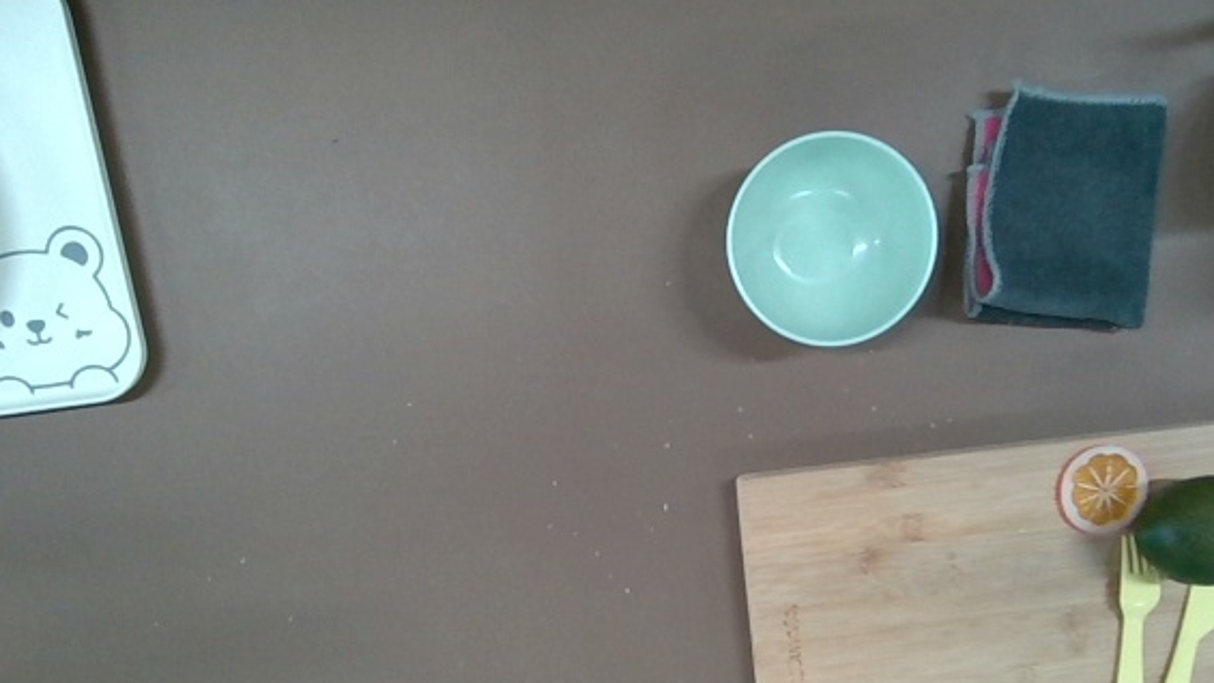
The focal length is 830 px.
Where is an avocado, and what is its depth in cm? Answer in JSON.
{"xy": [1212, 527], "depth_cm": 47.1}
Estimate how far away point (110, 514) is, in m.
0.549
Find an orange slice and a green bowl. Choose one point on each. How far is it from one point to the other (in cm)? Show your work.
Orange slice: at (1101, 484), depth ~ 52.3 cm
Green bowl: at (832, 235), depth ~ 50.4 cm
Difference across the image ~ 23.2 cm
Depth difference = 52.3 - 50.4 = 1.9 cm
Total distance = sqrt(difference across the image**2 + depth difference**2) = sqrt(23.2**2 + 1.9**2) = 23.3 cm
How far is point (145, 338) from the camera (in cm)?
53.0
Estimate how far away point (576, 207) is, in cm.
51.7
